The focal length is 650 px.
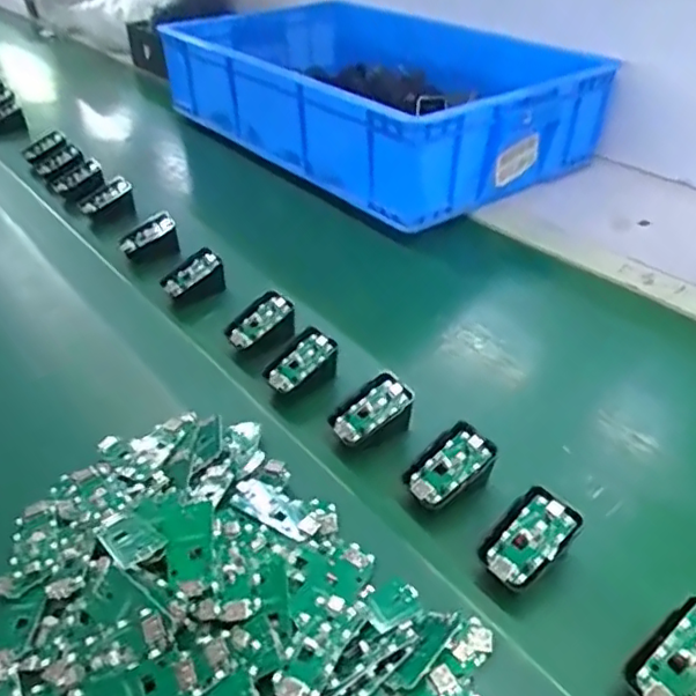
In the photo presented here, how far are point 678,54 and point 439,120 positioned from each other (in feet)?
3.275

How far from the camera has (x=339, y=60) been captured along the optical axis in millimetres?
1394

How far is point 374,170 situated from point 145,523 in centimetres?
51.1

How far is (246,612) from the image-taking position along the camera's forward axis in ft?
1.316

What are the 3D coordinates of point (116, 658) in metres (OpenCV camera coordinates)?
(-0.135, 0.181, 0.384)

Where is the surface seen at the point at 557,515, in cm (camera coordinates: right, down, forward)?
(14.1, 11.2, 44.5)

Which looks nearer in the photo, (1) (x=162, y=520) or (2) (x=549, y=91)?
(1) (x=162, y=520)

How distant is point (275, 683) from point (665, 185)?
2.756ft

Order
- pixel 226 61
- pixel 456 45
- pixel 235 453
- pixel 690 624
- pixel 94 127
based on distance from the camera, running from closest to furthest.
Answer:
pixel 690 624 → pixel 235 453 → pixel 226 61 → pixel 456 45 → pixel 94 127

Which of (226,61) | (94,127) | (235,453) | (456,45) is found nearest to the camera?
(235,453)

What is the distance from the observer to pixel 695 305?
683 millimetres

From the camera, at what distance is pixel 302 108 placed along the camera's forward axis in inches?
34.15

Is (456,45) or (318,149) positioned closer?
(318,149)

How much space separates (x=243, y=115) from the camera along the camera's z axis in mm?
1001

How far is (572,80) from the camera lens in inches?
33.92

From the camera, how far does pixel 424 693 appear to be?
364mm

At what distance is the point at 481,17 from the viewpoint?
1.319 metres

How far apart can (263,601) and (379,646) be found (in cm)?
7.6

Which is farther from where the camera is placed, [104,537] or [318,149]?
[318,149]

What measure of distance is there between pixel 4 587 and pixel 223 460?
166 millimetres

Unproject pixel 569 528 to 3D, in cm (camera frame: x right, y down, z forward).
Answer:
(14.7, 12.0, 44.1)

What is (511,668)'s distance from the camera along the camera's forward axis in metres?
0.392

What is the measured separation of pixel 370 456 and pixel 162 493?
175mm
